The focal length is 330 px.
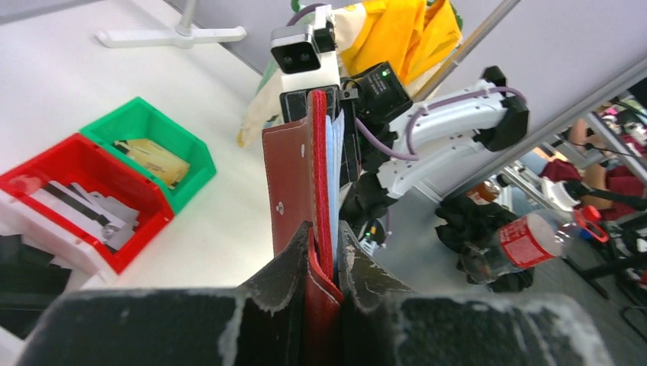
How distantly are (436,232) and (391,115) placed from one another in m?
0.598

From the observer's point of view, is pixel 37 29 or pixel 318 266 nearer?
pixel 318 266

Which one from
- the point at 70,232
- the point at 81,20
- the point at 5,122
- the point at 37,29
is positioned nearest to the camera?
the point at 70,232

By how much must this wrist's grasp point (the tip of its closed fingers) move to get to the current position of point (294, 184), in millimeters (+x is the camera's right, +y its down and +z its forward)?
(-14, -19, 10)

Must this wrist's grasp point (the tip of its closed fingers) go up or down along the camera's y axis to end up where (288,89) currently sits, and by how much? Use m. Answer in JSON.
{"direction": "up", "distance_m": 0.113}

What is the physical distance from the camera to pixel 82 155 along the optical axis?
1.615ft

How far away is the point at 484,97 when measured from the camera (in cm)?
48.1

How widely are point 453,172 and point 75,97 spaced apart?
2.957 feet

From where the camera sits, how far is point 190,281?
1.708 feet

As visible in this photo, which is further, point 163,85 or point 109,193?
point 163,85

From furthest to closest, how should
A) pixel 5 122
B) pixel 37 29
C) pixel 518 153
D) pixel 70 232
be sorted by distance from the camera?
pixel 518 153 > pixel 37 29 > pixel 5 122 > pixel 70 232

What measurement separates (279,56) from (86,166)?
1.290 ft

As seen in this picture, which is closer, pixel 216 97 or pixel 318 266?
pixel 318 266

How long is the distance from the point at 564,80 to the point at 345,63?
50.1 centimetres

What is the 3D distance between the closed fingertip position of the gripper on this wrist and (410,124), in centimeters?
34.6

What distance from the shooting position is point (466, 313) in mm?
33

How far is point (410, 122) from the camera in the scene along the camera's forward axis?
0.459m

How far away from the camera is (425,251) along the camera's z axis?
33.24 inches

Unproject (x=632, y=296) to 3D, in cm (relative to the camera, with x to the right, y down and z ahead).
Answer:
(328.2, 121.4, 353.9)

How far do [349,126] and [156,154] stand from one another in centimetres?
41.9

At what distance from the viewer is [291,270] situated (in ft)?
0.288

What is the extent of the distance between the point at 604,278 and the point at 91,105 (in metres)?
4.521

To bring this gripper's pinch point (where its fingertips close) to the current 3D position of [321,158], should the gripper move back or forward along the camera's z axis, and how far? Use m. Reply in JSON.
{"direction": "back", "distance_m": 0.042}

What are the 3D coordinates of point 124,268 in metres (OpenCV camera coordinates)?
(-0.287, 0.118, 0.459)

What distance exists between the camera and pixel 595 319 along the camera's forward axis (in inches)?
112.67

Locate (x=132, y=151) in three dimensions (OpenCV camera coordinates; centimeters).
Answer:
(-34.2, -5.7, 57.0)

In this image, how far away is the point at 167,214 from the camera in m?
0.518
